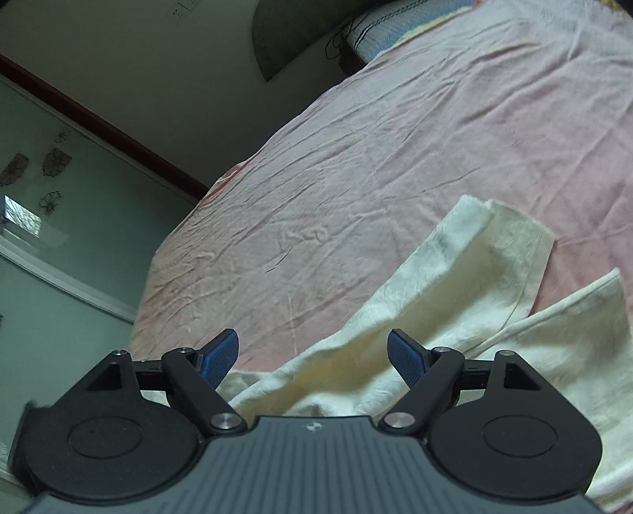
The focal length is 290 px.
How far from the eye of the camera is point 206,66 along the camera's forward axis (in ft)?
3.306

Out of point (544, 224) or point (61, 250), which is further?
point (61, 250)

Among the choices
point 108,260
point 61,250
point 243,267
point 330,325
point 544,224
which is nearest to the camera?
point 544,224

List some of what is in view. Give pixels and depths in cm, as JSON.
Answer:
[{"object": "dark wooden strip", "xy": [99, 131], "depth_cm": 111.6}, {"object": "pink bedsheet", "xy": [396, 158], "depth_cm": 31.3}, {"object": "pants", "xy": [455, 301], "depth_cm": 18.2}]

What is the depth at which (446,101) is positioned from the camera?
11.37 inches

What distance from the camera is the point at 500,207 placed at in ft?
0.551

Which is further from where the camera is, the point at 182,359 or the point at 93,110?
the point at 93,110

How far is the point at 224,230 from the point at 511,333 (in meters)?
0.498

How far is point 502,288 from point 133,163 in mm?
1644

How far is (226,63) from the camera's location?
1008mm

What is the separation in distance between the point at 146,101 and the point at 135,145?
0.263m

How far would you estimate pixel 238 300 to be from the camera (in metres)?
0.407

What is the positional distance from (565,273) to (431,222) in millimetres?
129

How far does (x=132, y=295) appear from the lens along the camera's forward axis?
3.436ft

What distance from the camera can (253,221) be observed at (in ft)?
1.548

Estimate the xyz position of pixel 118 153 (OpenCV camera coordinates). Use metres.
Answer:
(-1.028, -0.586, 1.214)

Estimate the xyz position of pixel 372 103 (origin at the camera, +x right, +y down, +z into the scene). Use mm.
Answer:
(87, -250, 400)

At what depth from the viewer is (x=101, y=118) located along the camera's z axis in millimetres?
1101
